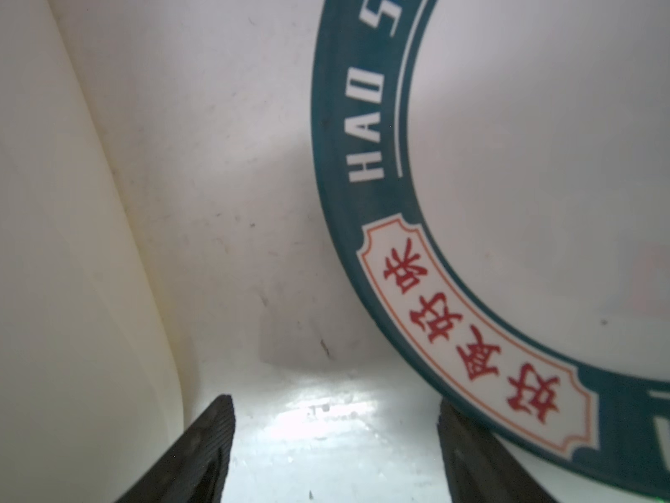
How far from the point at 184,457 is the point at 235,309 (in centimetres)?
5.0

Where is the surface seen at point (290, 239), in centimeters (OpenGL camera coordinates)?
(-1.6, 0.4, -10.3)

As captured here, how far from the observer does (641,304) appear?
7.6cm

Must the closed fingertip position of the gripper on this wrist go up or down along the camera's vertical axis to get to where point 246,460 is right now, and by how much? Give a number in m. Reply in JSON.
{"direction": "down", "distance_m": 0.031}

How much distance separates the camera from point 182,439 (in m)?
0.07

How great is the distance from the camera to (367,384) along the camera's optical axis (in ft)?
0.33

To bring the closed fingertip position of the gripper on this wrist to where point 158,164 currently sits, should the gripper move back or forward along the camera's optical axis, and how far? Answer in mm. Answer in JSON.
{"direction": "forward", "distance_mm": 18}

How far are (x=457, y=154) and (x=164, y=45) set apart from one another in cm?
11.5

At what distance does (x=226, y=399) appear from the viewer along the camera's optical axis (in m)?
0.09

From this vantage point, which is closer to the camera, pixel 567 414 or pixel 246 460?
pixel 567 414

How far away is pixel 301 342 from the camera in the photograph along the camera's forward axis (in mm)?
106

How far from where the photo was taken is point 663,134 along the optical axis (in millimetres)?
72

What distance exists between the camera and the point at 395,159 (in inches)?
3.29

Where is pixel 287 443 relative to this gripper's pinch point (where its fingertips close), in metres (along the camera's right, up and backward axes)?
(-0.018, -0.021, -0.016)

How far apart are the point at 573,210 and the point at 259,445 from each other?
0.437ft

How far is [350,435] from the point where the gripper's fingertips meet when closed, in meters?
0.02

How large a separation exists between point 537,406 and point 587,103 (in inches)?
2.99

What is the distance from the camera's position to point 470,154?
8.3cm

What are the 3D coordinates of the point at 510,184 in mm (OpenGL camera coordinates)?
(51, 18, -82)

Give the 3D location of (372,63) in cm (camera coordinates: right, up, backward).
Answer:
(1.1, 5.0, -7.9)

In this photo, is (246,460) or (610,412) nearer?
(610,412)

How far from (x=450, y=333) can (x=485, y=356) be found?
1.0 cm

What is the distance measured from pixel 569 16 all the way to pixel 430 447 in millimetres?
129

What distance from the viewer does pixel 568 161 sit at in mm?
77
